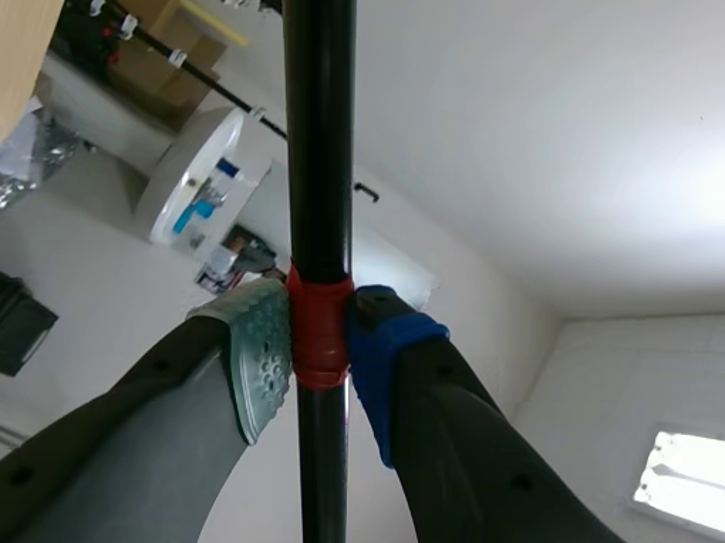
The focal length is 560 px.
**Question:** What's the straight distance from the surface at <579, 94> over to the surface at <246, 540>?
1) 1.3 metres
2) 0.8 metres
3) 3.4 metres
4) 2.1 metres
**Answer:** 4) 2.1 metres

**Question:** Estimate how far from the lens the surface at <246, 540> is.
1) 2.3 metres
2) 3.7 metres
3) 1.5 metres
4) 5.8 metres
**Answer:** 1) 2.3 metres

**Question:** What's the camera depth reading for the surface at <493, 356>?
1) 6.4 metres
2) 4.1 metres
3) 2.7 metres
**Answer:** 3) 2.7 metres

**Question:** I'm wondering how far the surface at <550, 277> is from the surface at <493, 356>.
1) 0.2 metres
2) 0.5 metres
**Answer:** 2) 0.5 metres

